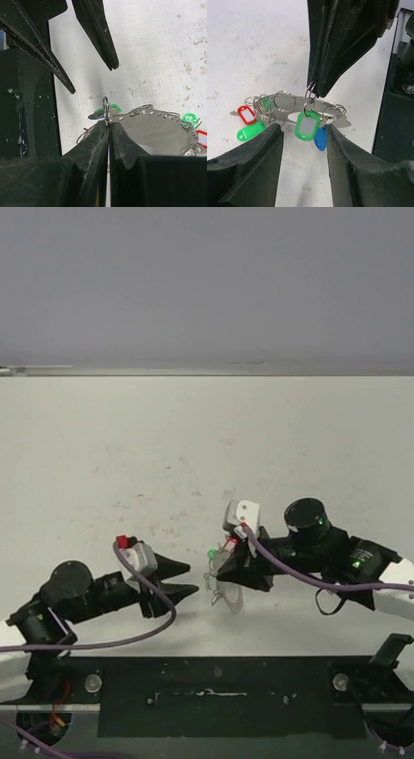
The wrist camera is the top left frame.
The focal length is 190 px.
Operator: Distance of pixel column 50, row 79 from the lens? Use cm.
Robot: Roughly 34.1 centimetres.
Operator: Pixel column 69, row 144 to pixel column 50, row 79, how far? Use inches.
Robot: Close to 4.8 inches.
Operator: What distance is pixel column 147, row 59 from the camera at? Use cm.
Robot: The camera is 31.9 centimetres from pixel column 147, row 59.
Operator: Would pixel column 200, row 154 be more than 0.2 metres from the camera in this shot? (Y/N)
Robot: Y
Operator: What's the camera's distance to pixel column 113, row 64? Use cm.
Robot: Its depth is about 15.6 centimetres.
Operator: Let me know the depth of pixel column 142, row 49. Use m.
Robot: Its depth is about 0.325 metres.
